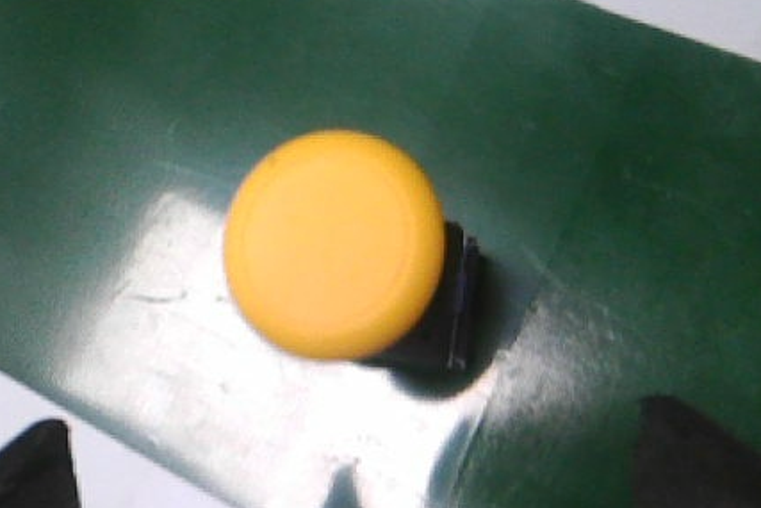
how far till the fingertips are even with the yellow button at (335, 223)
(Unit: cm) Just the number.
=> 3.4
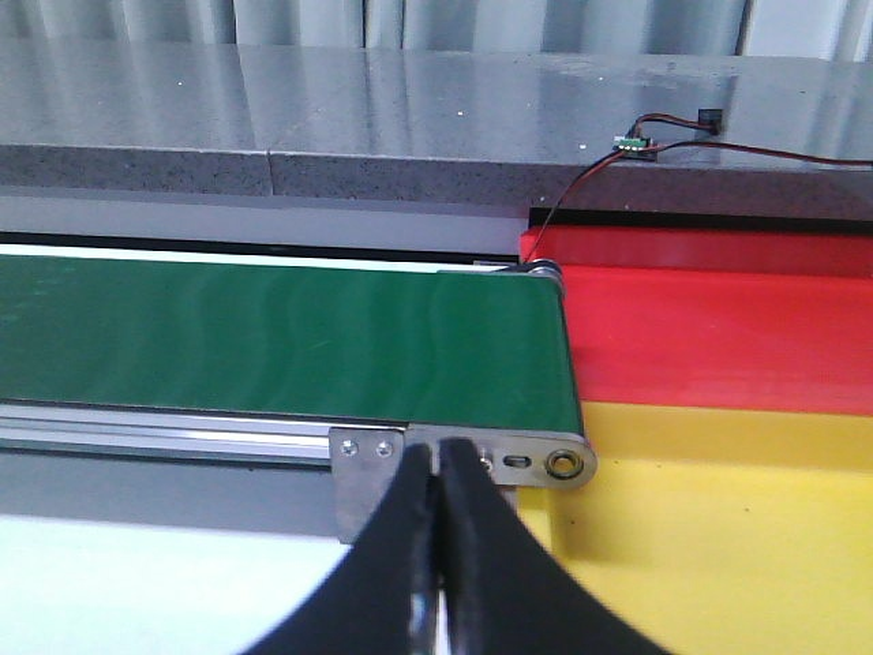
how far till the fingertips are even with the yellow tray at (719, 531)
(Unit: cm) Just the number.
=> 17.0
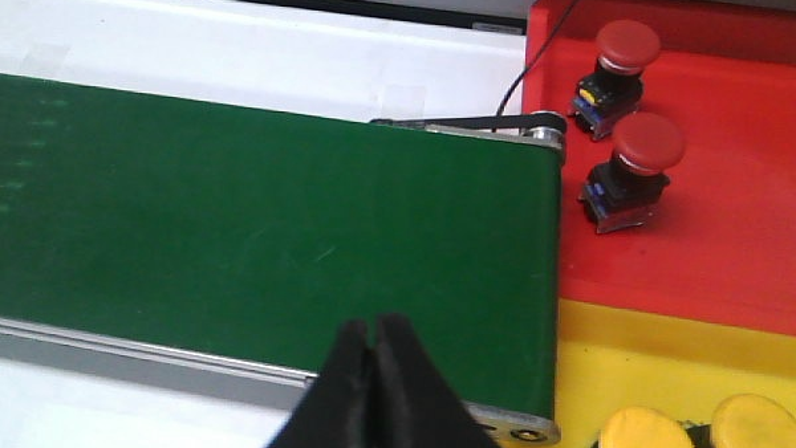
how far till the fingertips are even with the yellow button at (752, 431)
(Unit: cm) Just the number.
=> 12.3
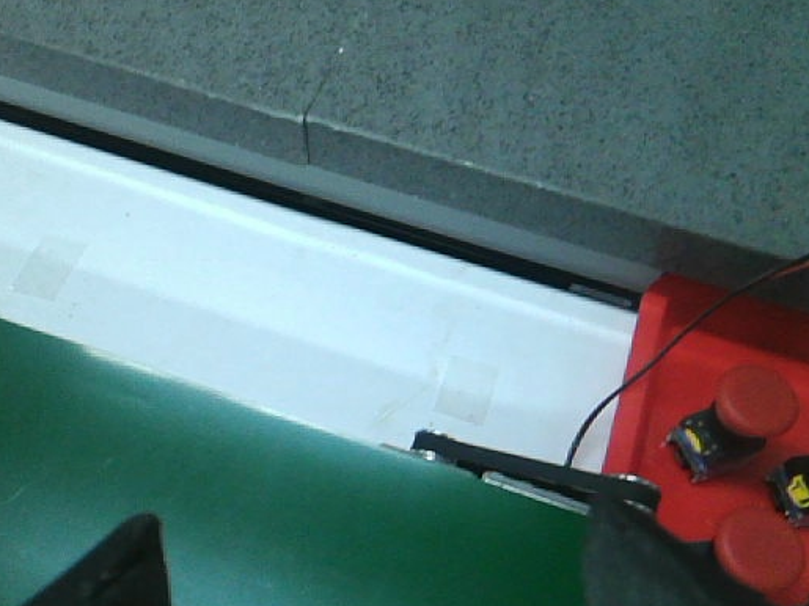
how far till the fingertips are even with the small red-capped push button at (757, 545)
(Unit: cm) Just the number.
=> 19.7
